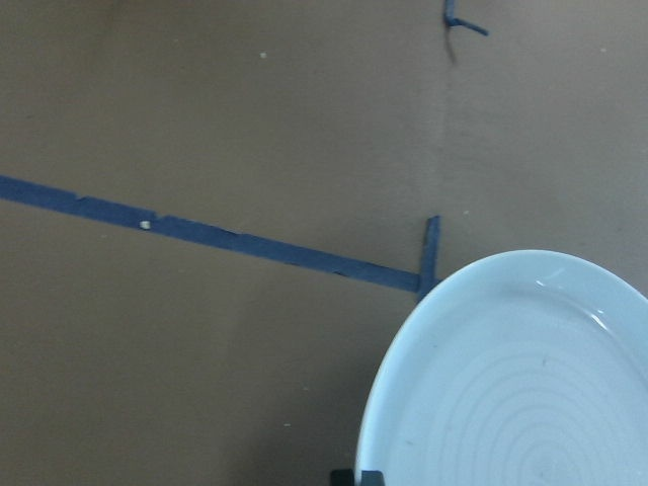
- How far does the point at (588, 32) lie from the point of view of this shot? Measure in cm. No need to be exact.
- Estimated at 35 centimetres.
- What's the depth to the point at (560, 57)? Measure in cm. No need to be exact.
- Around 33 centimetres.
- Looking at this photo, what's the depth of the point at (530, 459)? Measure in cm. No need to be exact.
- That's 20 centimetres.
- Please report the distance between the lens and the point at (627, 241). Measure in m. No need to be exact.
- 0.30 metres.
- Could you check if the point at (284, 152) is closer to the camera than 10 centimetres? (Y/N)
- N
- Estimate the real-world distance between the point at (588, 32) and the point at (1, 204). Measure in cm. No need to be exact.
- Straight line: 40 centimetres.
